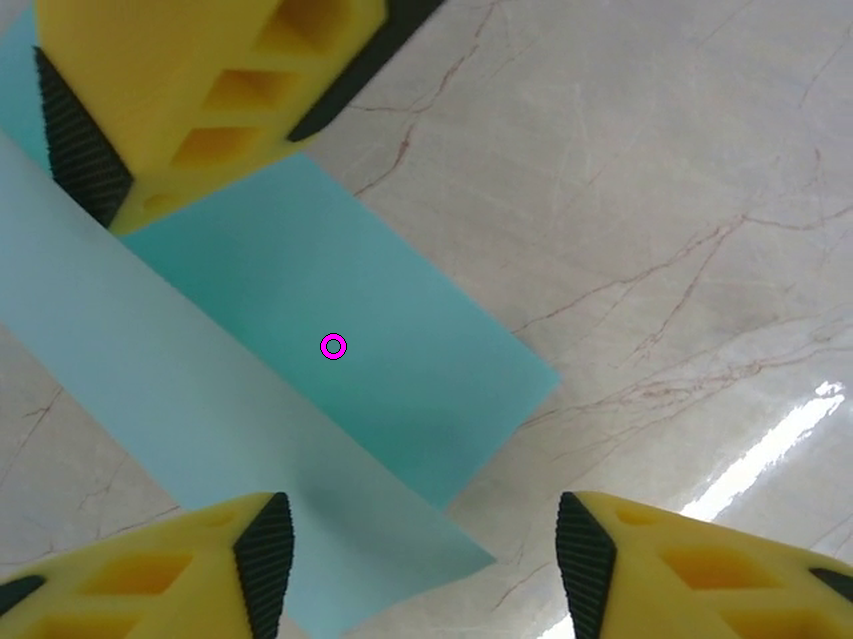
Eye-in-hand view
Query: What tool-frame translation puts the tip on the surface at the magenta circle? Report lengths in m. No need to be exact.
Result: 0.02 metres to the left, 0.00 metres up and 0.06 metres forward in the gripper frame.
